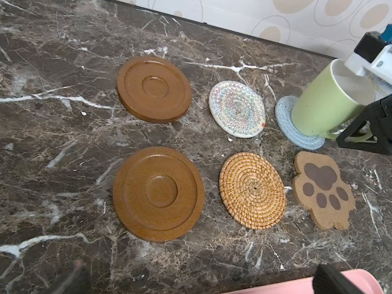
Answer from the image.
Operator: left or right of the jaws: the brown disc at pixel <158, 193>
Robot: I'm going with left.
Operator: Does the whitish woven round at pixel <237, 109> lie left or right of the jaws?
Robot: Right, that's it.
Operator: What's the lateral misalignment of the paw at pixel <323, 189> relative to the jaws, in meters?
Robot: 0.198 m to the right, approximately.
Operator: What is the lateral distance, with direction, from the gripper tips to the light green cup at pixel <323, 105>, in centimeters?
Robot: That's 18.6 cm to the right.
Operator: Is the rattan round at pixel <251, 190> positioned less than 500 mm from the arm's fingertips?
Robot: yes
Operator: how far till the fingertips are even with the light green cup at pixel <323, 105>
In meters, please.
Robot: Around 0.273 m to go.
